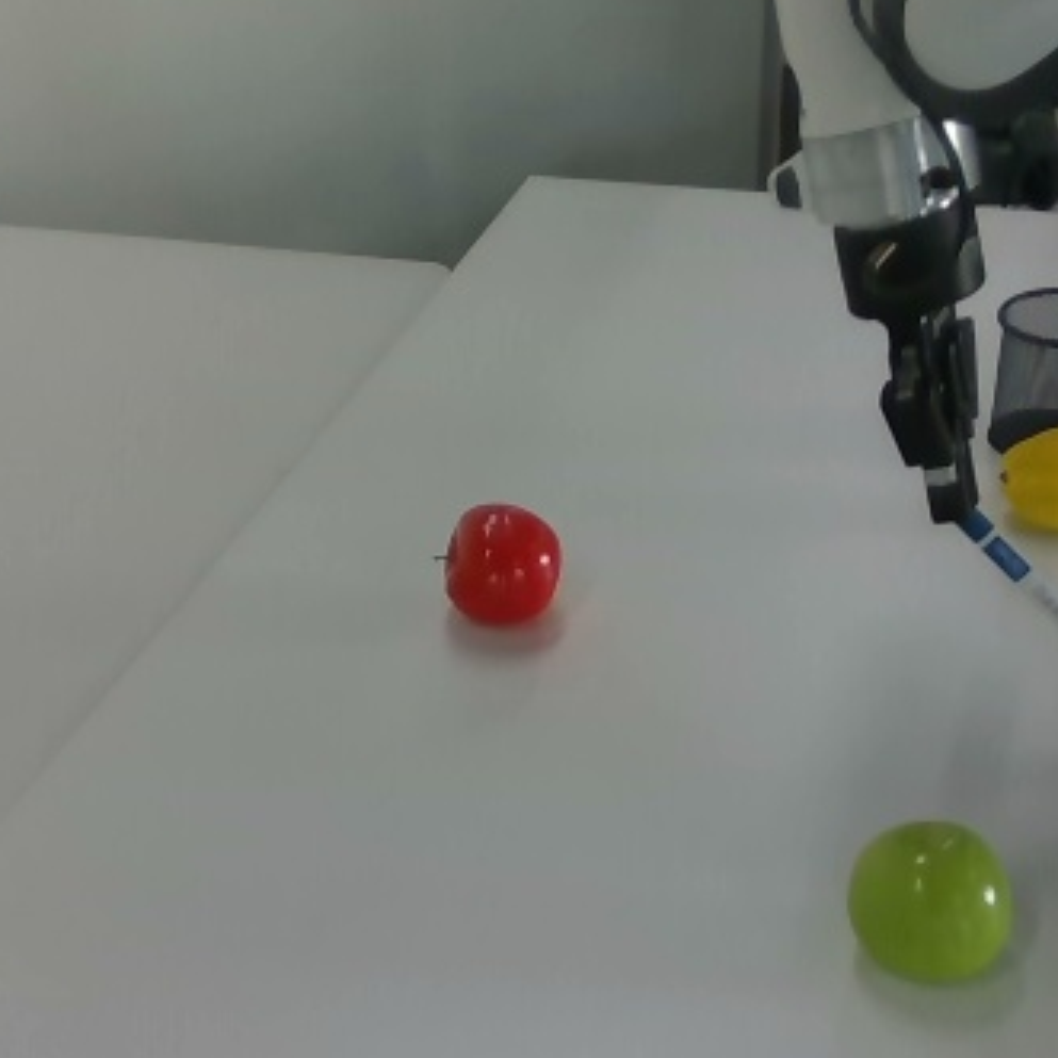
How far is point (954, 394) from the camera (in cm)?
106.8
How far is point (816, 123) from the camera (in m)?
1.02
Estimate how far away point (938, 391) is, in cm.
106.5
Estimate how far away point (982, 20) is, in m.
0.86
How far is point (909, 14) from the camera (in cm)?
88.2
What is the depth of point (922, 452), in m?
1.07
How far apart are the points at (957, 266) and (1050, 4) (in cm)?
19.2
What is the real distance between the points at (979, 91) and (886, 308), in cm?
17.3
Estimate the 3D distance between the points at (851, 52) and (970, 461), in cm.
24.9
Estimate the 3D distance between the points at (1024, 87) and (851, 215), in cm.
15.2
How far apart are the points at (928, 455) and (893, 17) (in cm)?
25.9
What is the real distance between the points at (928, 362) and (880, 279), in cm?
5.2
